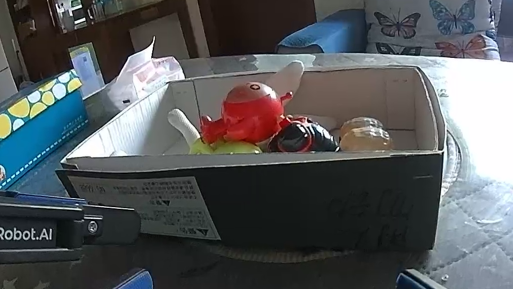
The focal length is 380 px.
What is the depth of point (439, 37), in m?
1.408
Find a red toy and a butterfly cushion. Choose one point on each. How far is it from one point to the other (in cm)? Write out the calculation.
Red toy: pixel (252, 116), depth ≈ 28.0 cm
Butterfly cushion: pixel (439, 15), depth ≈ 139.2 cm
Offset across the image ≈ 97.7 cm
Depth offset = 139.2 - 28.0 = 111.2 cm
Total distance = √(offset across the image² + depth offset²) = √(97.7² + 111.2²) = 148.0 cm
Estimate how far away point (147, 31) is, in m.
2.692
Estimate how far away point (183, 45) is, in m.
2.632
